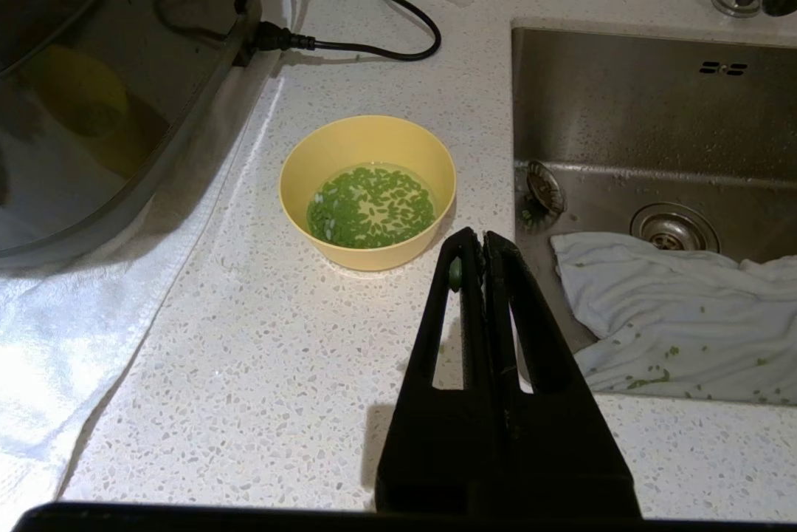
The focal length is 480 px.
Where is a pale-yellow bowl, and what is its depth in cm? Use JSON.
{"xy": [362, 139], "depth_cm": 32.4}
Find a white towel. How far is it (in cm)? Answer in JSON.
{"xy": [723, 329], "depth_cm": 42.4}
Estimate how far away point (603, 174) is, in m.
0.555
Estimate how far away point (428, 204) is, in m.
0.324
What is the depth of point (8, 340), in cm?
28.8
